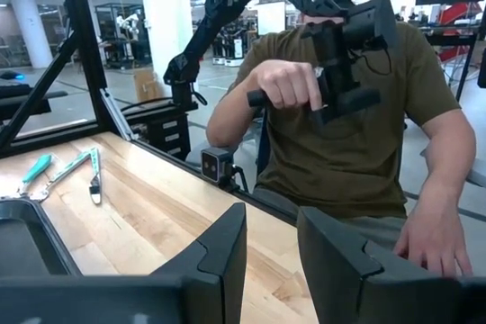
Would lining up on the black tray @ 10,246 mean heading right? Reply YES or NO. NO
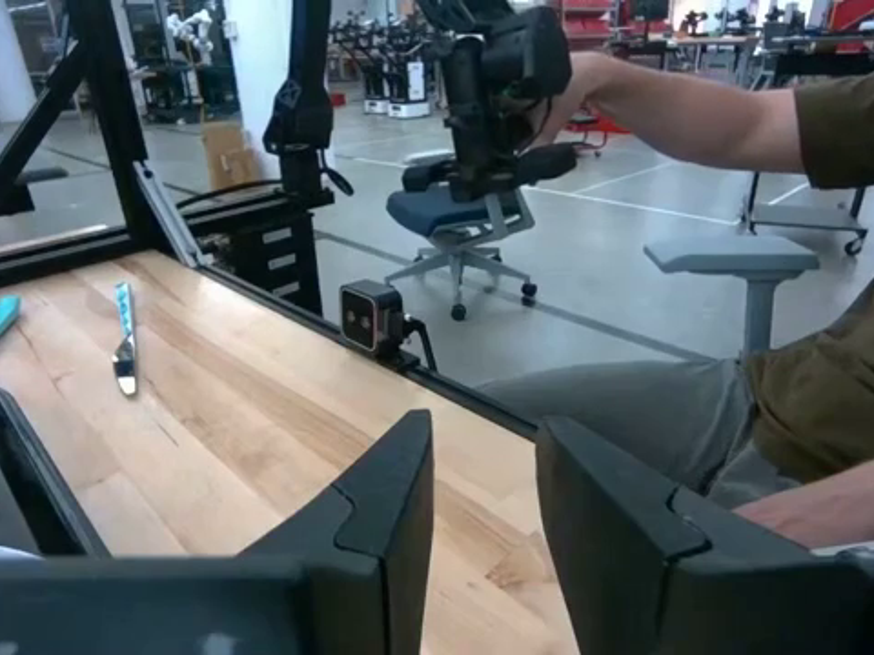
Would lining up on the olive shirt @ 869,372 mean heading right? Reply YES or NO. YES
